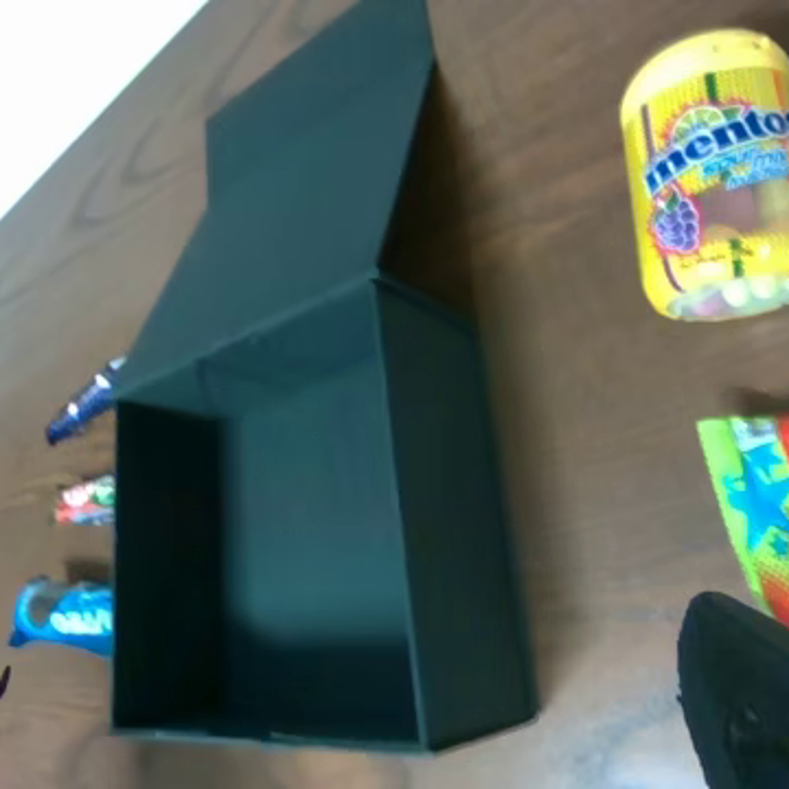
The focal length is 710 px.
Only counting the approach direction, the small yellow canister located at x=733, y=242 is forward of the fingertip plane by fifteen centimetres.
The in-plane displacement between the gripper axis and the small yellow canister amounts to thirteen centimetres right and two centimetres up.
